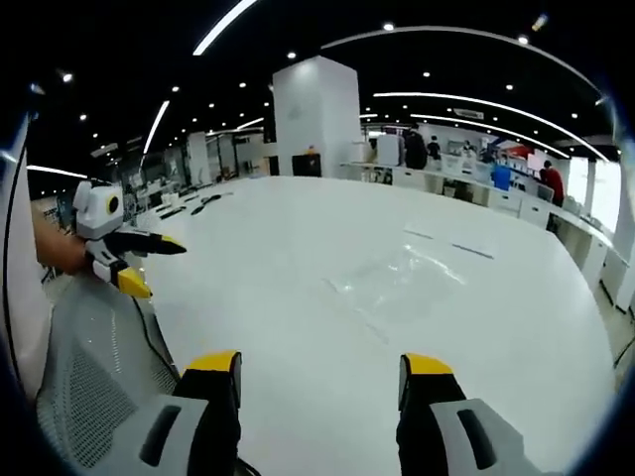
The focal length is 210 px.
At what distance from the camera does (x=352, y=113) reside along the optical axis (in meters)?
2.760

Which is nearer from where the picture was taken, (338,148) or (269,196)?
(269,196)

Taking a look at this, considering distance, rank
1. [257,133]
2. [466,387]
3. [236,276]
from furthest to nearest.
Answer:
[257,133], [236,276], [466,387]

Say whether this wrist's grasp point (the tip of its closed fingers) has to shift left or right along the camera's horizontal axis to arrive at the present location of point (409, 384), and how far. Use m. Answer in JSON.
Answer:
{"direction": "right", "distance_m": 0.029}

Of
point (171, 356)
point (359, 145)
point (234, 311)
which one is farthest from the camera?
point (359, 145)

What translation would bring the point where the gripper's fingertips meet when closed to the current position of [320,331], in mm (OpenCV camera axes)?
(-9, 46, 135)

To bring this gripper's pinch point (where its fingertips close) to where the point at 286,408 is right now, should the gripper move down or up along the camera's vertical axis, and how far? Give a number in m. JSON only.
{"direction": "down", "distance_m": 0.100}

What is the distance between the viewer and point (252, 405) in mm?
170

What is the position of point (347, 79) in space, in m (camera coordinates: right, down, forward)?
(0.459, -2.790, 2.447)

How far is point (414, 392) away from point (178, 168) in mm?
6820

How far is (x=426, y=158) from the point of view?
6.870 feet

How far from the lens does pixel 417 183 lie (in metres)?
2.150

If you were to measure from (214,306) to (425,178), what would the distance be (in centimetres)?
246.8

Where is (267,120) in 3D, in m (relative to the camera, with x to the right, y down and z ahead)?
(-0.942, -2.463, 3.183)

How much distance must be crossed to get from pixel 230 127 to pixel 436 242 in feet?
22.967

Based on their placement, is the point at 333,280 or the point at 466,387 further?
the point at 333,280

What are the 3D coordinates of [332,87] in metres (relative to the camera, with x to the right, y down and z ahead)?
(0.203, -2.438, 2.332)

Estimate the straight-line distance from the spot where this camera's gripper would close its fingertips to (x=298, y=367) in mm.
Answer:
120

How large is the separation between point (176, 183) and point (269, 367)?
5999mm

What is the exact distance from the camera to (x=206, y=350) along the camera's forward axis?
0.230 meters

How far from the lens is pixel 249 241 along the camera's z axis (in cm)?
52.2

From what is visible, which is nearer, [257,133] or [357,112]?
[357,112]

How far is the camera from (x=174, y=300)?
317 mm

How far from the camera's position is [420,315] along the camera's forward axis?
27.2 centimetres

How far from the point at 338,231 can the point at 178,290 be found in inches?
16.17

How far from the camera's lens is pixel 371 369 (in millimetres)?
207

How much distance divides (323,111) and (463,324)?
2.983m
